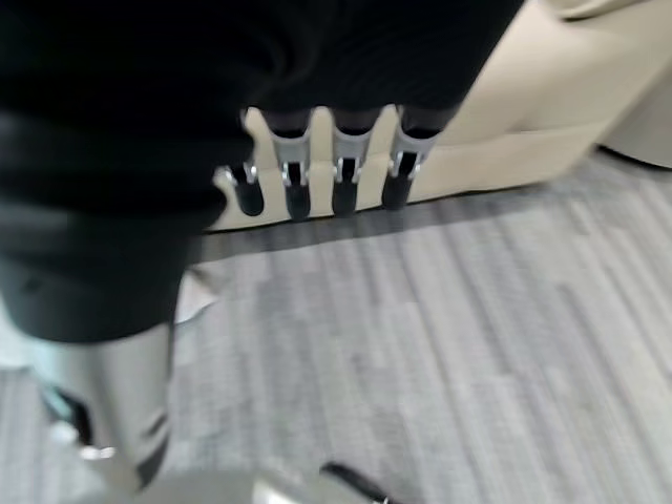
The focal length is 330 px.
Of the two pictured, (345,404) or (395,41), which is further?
(345,404)

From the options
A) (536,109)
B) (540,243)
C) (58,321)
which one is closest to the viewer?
(58,321)

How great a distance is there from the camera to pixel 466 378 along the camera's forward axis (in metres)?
0.603

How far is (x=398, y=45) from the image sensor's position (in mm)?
65

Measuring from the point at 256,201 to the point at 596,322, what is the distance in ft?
2.494

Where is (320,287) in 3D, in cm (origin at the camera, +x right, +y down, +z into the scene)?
(0.1, 4.0, 69.4)

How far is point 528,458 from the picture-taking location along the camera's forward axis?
544 mm

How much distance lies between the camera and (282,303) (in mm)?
678

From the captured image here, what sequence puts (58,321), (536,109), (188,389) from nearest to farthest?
(58,321) → (536,109) → (188,389)

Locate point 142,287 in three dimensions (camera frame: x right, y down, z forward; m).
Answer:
(-0.032, 0.003, 0.060)

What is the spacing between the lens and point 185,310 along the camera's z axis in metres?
0.660

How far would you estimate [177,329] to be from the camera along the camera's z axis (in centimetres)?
65.7

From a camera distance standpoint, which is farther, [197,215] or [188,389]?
[188,389]

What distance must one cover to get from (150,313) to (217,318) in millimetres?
635

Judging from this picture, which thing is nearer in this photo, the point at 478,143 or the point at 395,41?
the point at 395,41

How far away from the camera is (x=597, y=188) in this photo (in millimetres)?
805

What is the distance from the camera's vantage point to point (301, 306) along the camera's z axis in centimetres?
67.4

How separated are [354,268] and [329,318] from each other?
0.419 ft

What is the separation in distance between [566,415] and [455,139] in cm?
51.1

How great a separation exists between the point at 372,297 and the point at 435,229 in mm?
230

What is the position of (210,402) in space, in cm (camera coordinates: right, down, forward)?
(-19.5, 24.0, 59.1)

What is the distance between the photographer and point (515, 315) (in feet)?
2.161

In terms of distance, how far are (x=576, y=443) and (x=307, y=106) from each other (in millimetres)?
721
